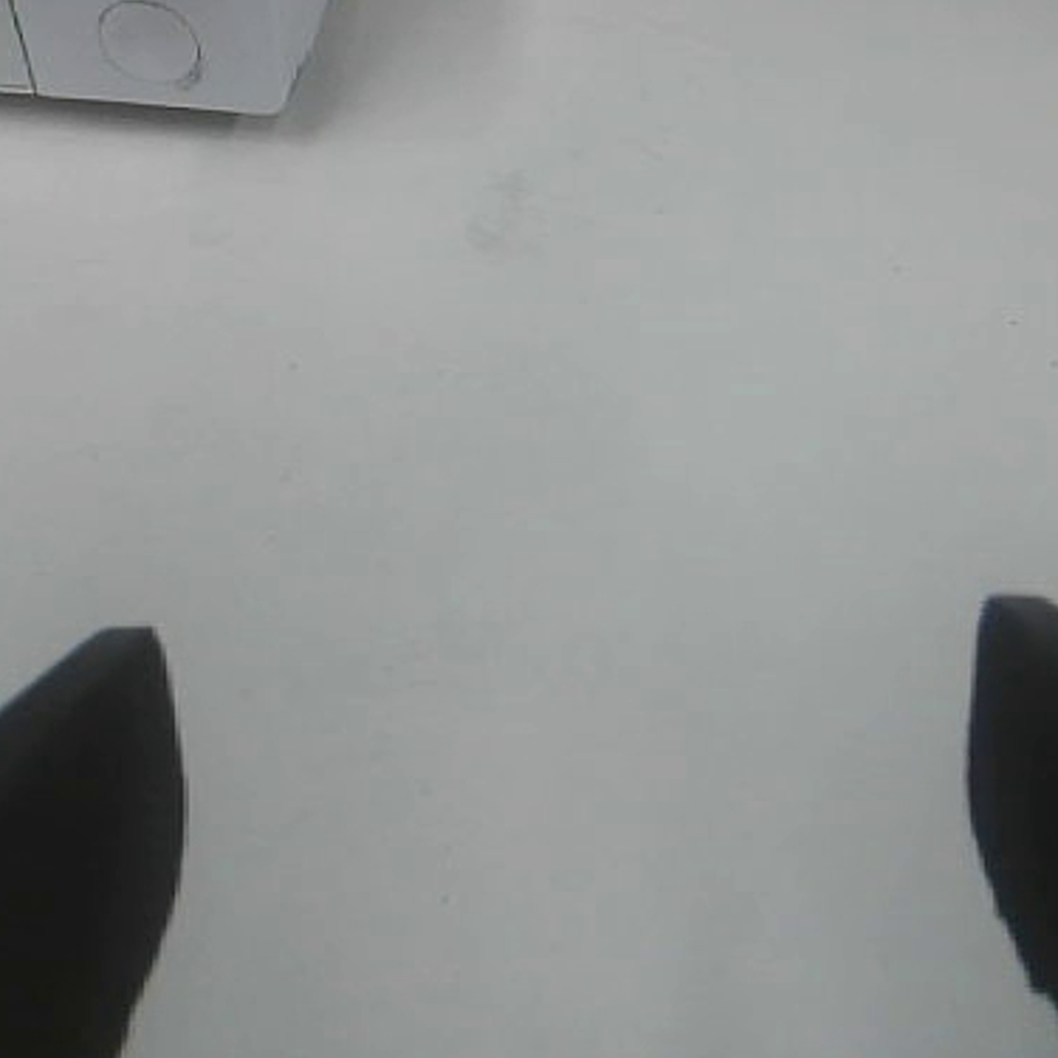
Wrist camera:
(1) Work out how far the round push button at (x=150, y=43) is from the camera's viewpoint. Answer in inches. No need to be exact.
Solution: Roughly 20 inches from the viewpoint.
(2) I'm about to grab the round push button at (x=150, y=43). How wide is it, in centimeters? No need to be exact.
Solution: Best guess: 3 centimeters.
